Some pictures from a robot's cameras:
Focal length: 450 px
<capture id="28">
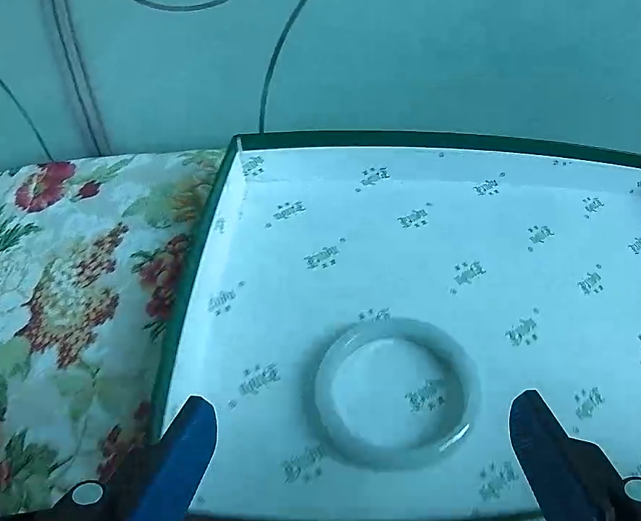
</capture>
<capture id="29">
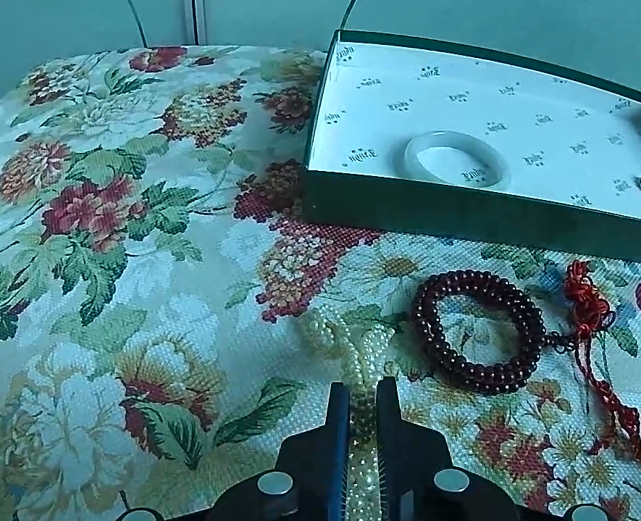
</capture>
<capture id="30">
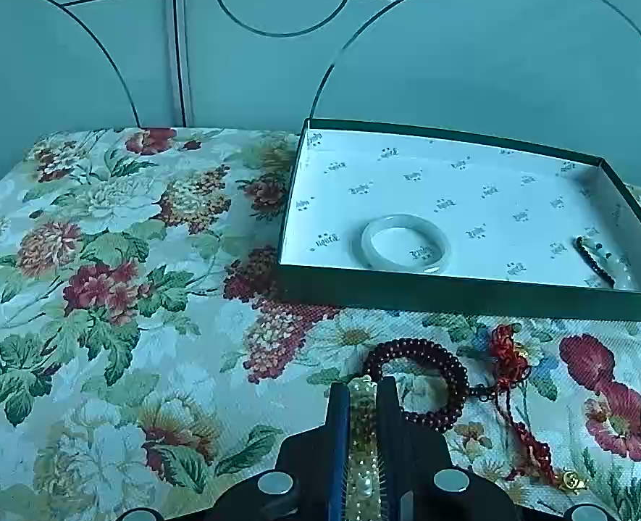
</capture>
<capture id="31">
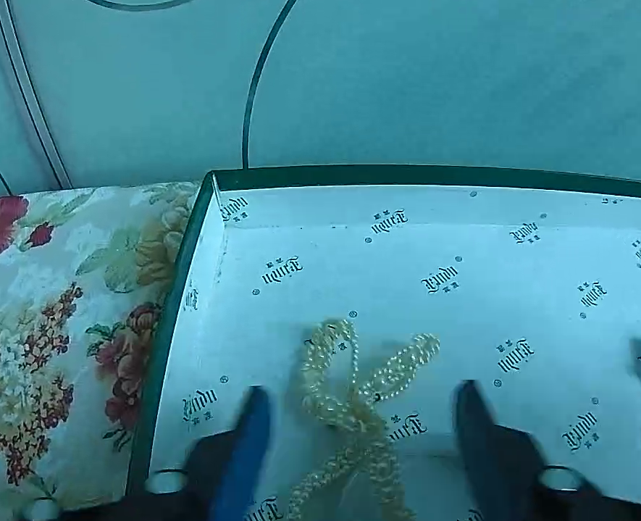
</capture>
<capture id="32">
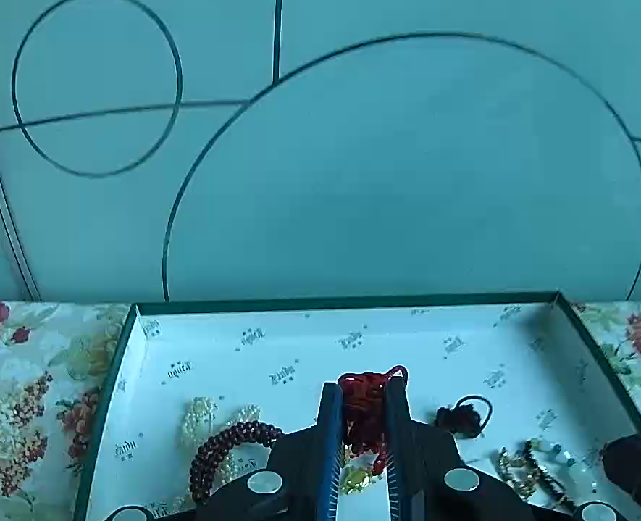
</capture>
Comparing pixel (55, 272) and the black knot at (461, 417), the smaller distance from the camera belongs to the black knot at (461, 417).
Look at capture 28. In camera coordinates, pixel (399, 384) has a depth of 18.3 cm.
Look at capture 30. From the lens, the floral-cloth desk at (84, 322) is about 27.6 cm away.
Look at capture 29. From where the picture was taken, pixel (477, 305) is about 20.5 cm away.
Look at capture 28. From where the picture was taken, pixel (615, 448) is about 15.1 cm away.
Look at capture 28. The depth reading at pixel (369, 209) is 25.9 cm.
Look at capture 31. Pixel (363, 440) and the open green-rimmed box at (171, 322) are 7.8 cm apart.
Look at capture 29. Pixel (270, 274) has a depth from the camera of 21.3 cm.
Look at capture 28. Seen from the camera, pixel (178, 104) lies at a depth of 33.2 cm.
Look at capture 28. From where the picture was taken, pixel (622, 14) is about 23.1 cm away.
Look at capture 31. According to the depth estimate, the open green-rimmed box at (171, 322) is 15.1 cm from the camera.
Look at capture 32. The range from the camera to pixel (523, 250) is 38.3 cm.
